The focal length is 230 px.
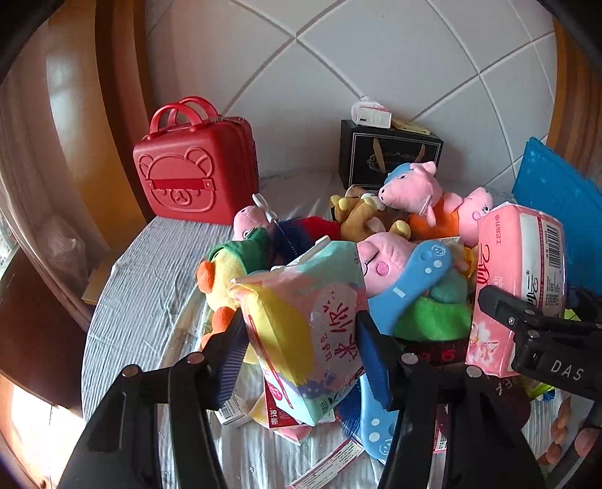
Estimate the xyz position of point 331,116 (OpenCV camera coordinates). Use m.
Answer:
(0.089, -0.402, 0.581)

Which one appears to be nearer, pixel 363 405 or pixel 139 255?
pixel 363 405

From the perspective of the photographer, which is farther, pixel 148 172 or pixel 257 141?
pixel 257 141

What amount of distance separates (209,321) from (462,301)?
36.8 centimetres

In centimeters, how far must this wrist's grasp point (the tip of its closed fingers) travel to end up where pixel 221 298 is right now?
18.6

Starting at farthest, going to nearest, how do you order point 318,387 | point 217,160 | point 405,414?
point 217,160, point 318,387, point 405,414

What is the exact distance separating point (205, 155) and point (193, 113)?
0.096 metres

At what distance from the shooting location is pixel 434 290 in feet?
0.789

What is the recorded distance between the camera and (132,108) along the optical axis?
42.2cm

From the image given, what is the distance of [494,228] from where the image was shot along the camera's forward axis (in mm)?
116

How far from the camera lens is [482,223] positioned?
5.15 inches

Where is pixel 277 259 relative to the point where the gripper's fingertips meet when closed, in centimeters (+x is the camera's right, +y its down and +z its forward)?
(-3.4, -2.8, 20.7)

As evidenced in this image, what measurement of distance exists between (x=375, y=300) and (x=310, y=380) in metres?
0.162

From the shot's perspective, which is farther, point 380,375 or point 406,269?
point 406,269

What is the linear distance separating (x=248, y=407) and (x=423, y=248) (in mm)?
302

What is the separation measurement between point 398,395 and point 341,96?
690 millimetres

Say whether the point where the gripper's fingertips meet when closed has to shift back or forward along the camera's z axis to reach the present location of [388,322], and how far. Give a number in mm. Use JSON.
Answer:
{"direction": "forward", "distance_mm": 87}

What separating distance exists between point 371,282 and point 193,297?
0.297m

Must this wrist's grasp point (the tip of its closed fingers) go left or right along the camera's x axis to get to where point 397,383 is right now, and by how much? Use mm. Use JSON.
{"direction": "right", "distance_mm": 34}

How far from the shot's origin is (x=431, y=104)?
514 millimetres

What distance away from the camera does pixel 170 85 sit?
18.73 inches

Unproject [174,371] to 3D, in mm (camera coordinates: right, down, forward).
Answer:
(-45, 41, 65)

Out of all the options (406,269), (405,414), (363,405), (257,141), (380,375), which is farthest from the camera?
(257,141)

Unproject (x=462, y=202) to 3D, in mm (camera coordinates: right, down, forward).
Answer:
(311, -100, 357)

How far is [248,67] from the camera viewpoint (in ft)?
1.548

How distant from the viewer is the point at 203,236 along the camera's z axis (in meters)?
0.497

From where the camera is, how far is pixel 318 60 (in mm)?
460
